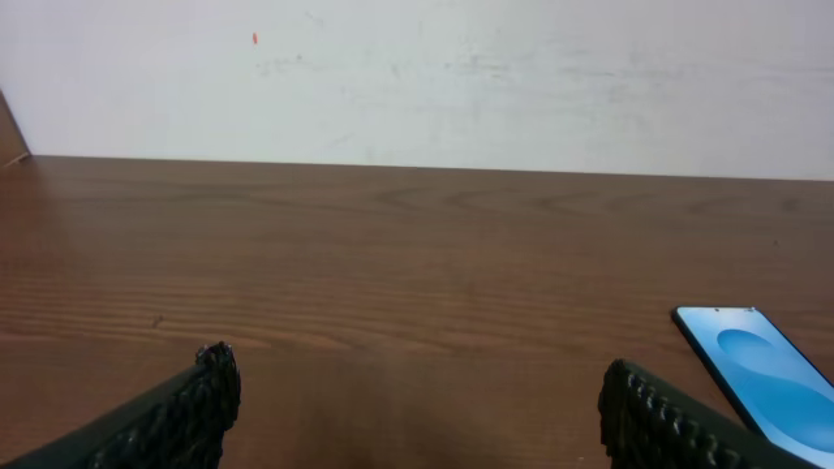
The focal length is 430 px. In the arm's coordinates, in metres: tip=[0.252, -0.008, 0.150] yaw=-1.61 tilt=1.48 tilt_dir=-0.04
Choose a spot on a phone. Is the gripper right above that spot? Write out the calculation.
Phone: at (777, 390)
Spot straight below the gripper: below the picture
Offset right in the picture ≈ 0.251 m
Offset up in the picture ≈ 0.128 m
Picture right, in the arm's axes = (cos(yaw), sin(yaw)) = (cos(-1.61), sin(-1.61)) = (-0.039, -0.999)
Picture up, in the arm's axes = (-sin(yaw), cos(yaw)) = (0.999, -0.039)
Move = offset right * picture right + offset up * picture up = 0.251 * (-0.039, -0.999) + 0.128 * (0.999, -0.039) = (0.118, -0.256) m
New position = tip + move = (0.252, -0.008) + (0.118, -0.256) = (0.370, -0.264) m
Distance to move = sqrt(0.118^2 + (-0.256)^2) = 0.282 m
Lined up (within 0.02 m)? 0.282 >= 0.02, so no
